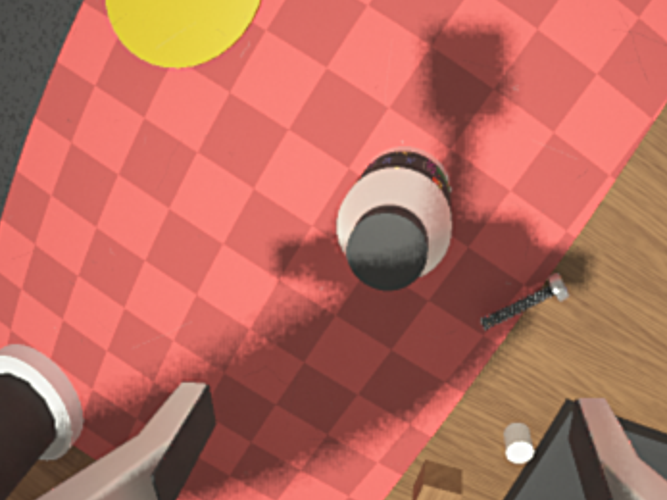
What is the depth value of pixel (223, 387)?

37.2 cm

Which sits further from the lens, pixel (33, 277) or the bottle at (396, 218)?

pixel (33, 277)

What's the z-distance of the cube at (437, 491) from the camera?

34.0 cm

Which has the larger depth value, pixel (395, 283) or the bolt at (527, 302)?

the bolt at (527, 302)

